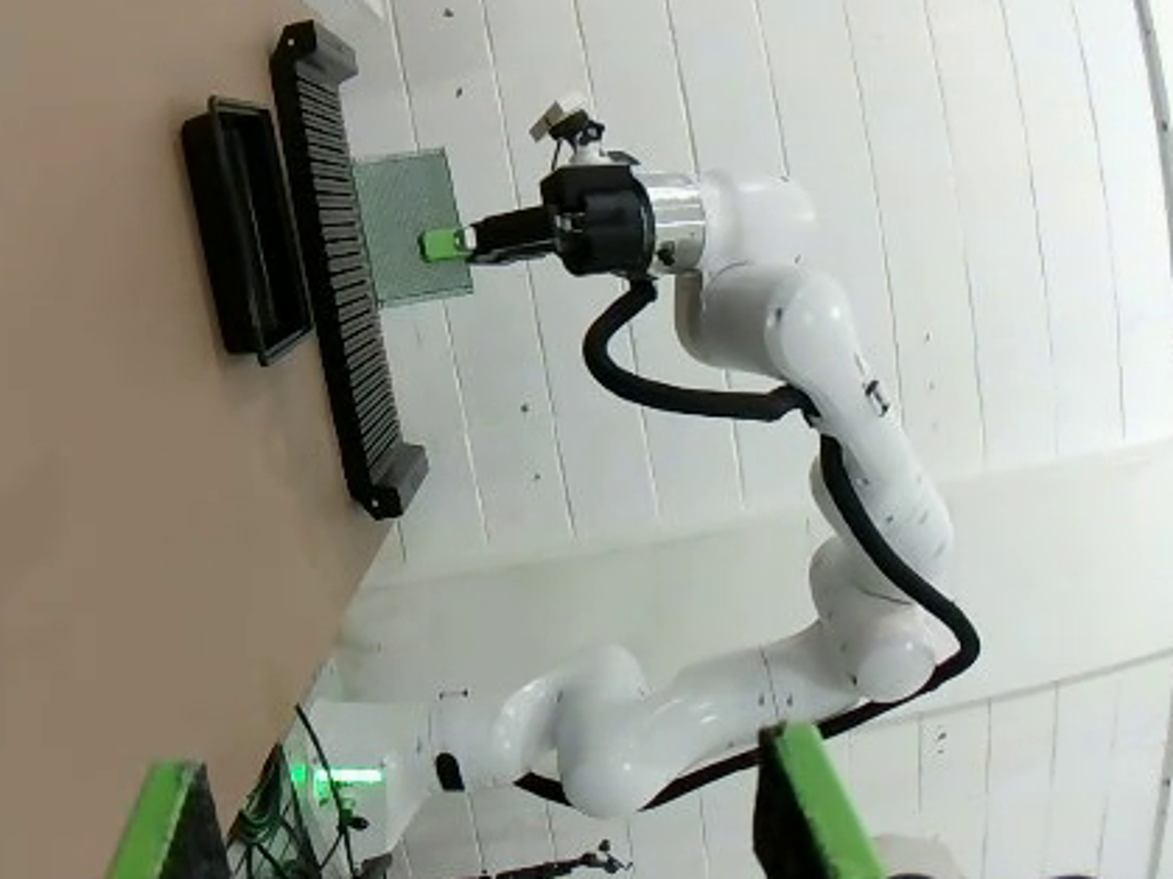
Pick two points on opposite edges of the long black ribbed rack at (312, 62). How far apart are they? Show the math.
Real span ~ 48.1 cm
Opposite edges: (304, 22), (392, 515)
Apparent span = sqrt((392 - 304)**2 + (515 - 22)**2) = 501 px
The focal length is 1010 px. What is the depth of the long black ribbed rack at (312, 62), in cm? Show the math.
Depth = focal length * real span / apparent span = 1010 * 48.1 / 501 = 97.0 cm
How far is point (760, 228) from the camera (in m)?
0.837
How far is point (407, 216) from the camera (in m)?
0.759
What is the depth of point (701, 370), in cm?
211.3
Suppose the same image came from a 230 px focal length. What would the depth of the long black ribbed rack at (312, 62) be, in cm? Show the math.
Depth = focal length * real span / apparent span = 230 * 48.1 / 501 = 22.1 cm
